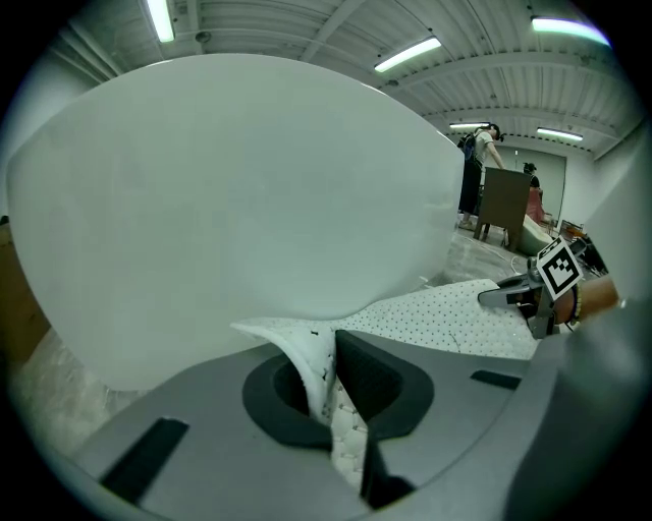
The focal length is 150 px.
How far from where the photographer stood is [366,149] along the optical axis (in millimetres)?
227

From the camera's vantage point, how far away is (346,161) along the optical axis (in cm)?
21.9

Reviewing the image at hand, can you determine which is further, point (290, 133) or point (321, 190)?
point (321, 190)

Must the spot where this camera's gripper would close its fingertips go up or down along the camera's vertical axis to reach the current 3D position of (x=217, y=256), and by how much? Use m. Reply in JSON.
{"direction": "up", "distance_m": 0.054}

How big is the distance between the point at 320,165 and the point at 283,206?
80mm

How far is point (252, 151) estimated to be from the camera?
152mm

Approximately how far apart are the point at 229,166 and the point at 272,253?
0.128 meters

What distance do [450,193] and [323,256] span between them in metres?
0.559

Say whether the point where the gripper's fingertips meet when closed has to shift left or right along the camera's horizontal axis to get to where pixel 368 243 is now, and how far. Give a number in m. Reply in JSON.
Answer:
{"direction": "right", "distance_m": 0.074}

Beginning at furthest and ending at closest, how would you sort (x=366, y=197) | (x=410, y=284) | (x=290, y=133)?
1. (x=410, y=284)
2. (x=366, y=197)
3. (x=290, y=133)

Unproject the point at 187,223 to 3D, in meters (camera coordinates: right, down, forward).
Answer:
(-0.167, -0.040, 0.143)

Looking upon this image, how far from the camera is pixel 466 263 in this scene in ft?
2.576

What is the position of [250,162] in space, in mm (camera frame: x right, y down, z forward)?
(-94, -115, 156)

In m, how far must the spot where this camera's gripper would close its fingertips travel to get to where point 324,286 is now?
0.180

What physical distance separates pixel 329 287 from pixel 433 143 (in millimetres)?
471

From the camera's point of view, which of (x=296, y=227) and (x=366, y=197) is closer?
(x=296, y=227)

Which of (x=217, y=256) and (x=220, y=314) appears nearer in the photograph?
(x=217, y=256)

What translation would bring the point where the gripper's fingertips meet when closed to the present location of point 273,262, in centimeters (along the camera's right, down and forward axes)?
(-8.9, -4.6, 11.0)

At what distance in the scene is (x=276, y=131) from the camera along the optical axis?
6.13 inches

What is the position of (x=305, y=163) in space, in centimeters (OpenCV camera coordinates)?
(-3.1, -12.9, 19.0)

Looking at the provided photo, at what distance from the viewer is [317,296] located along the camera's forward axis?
0.952 feet

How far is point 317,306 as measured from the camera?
301 millimetres

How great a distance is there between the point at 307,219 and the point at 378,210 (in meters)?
0.152

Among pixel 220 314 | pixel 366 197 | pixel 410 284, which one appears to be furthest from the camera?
pixel 410 284

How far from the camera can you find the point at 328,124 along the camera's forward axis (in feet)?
0.597

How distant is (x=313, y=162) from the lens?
19.5 centimetres

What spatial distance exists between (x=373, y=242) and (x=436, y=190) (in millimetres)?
300
